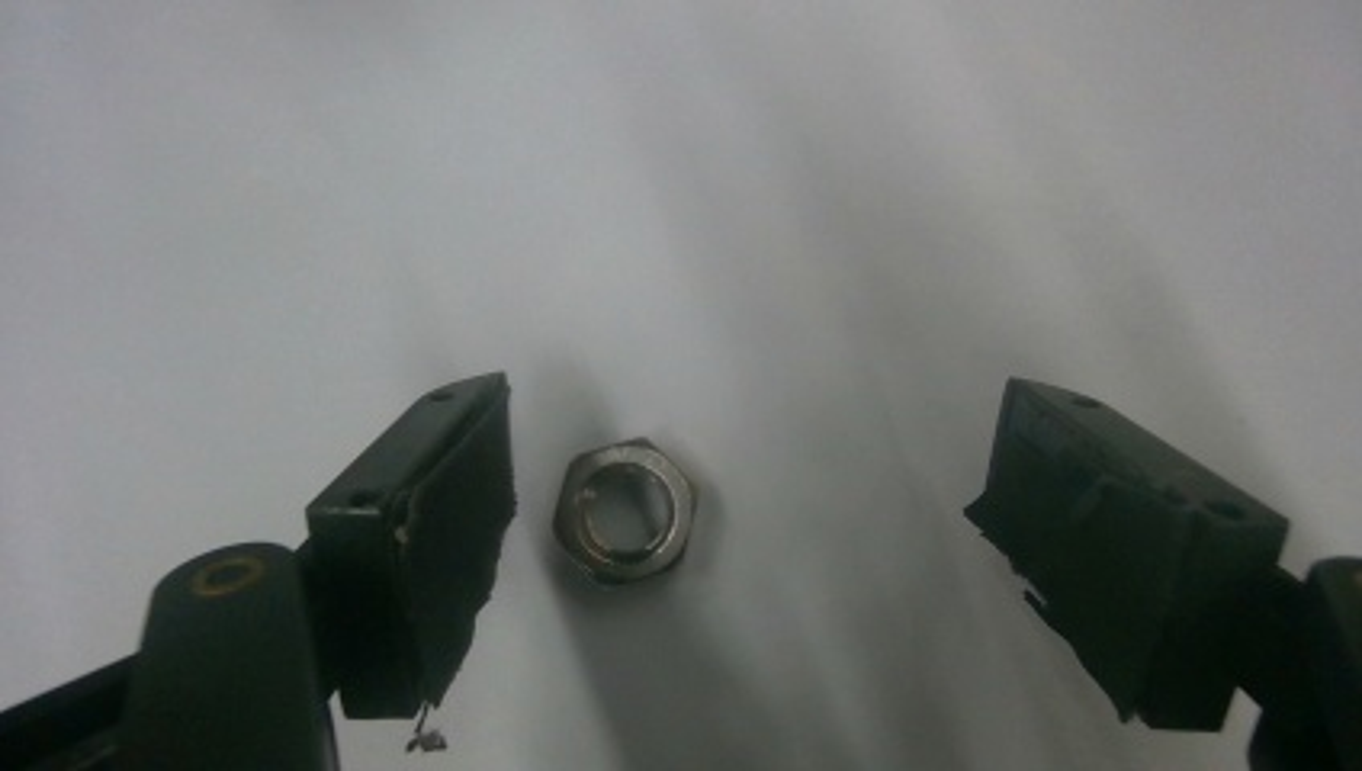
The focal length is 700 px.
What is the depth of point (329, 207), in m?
0.13
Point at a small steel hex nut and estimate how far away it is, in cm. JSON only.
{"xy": [618, 567], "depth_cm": 10.7}
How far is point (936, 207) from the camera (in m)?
0.13
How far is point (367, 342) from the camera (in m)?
0.12
